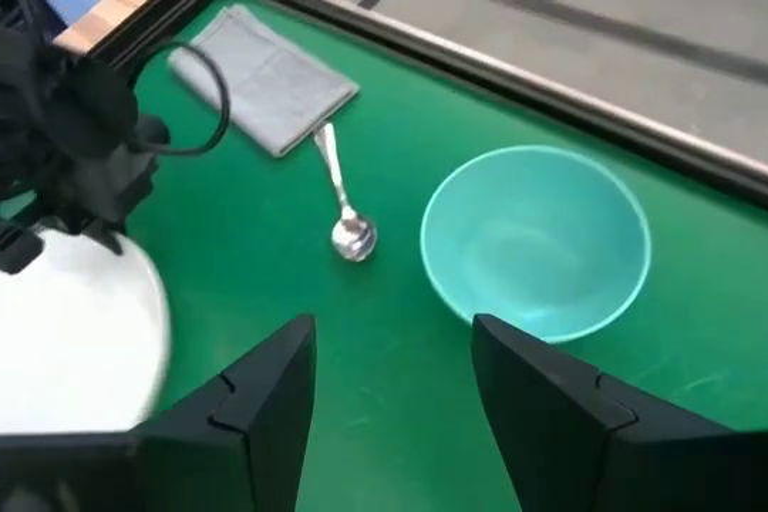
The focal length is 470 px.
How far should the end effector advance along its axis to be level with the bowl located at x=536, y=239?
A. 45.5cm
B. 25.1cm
B
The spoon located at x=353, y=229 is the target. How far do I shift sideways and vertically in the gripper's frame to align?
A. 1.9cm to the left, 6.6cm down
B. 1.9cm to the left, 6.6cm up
A
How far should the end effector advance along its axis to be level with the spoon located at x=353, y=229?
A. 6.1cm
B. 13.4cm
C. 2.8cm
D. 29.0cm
D
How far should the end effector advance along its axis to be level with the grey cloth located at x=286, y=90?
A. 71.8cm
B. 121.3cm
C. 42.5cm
C
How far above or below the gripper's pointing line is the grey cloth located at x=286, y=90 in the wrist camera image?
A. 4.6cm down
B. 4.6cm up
B
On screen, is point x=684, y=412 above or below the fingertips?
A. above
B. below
B
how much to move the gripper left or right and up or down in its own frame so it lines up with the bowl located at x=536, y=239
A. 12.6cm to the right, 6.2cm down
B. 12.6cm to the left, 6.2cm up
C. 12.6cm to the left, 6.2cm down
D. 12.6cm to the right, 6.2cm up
A
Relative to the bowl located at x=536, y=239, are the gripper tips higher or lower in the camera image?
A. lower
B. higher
A
